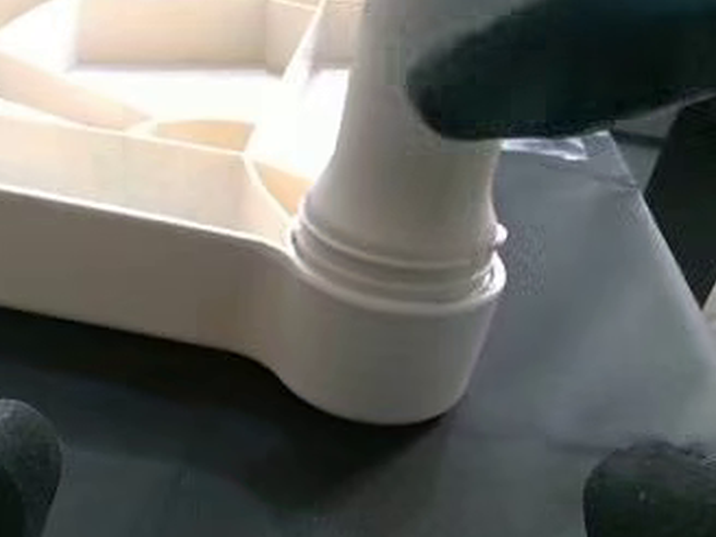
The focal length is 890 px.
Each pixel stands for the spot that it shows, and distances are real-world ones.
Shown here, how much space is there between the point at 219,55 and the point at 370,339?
304 millimetres

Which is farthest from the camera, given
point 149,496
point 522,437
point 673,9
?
point 522,437

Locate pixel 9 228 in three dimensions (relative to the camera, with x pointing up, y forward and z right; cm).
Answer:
(1.0, 22.0, -8.8)

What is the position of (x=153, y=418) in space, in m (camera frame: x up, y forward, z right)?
(-0.036, 0.209, -0.049)

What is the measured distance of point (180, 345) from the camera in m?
0.238

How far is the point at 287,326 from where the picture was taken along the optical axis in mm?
212

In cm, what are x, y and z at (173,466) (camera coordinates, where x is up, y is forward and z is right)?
(-4.4, 19.5, -4.1)

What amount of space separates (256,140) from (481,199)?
0.073 m

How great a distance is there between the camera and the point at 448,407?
0.740 ft

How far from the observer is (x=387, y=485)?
0.203 meters

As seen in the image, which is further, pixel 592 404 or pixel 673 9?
pixel 592 404

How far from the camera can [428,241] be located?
0.194m

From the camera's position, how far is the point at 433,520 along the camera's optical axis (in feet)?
0.641

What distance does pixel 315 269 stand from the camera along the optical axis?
0.663ft

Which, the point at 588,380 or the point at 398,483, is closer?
the point at 398,483

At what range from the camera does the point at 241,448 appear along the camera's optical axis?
0.673 feet

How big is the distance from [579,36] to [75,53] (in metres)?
0.339

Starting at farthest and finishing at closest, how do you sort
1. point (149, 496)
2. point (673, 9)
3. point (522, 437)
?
point (522, 437), point (149, 496), point (673, 9)

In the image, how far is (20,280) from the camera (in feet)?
0.748

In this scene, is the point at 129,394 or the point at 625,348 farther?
the point at 625,348

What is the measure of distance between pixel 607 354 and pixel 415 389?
0.091m

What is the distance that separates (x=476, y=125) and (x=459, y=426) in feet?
0.337

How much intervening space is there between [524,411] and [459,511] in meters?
0.048
